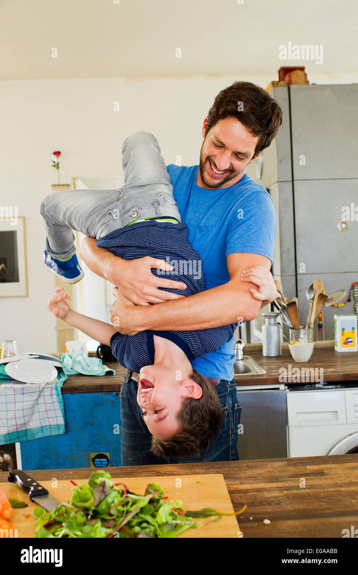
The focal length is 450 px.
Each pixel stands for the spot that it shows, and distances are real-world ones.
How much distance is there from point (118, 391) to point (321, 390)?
99 cm

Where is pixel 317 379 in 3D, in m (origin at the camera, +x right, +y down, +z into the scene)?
(0.67, 0.45, 2.16)

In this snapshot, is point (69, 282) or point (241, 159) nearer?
point (241, 159)

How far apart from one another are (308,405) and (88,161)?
3818mm

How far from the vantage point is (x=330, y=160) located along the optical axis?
3.06 meters

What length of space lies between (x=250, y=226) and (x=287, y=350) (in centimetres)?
173

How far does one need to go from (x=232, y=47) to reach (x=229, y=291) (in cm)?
401

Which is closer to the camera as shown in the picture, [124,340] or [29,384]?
[124,340]

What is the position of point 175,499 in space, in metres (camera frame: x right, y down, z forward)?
(-0.01, 0.44, 0.92)

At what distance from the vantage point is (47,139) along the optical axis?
4.99m

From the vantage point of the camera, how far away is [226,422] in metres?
1.40

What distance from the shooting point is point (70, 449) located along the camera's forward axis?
218 cm

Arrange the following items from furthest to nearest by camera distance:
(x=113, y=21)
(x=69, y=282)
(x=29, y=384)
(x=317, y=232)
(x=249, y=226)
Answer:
(x=113, y=21) > (x=317, y=232) > (x=29, y=384) > (x=69, y=282) > (x=249, y=226)

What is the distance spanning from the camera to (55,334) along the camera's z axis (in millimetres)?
5082

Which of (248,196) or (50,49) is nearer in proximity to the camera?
(248,196)

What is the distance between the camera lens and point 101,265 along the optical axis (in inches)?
50.8

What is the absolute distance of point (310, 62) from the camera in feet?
16.0

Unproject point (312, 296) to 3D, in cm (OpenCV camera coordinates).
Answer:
(82, 6, 274)

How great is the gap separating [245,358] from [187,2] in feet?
9.23

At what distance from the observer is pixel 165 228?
4.09 feet

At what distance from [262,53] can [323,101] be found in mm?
1866

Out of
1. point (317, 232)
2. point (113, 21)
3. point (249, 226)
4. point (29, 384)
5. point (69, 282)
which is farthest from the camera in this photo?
point (113, 21)

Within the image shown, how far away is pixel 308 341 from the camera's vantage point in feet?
8.41
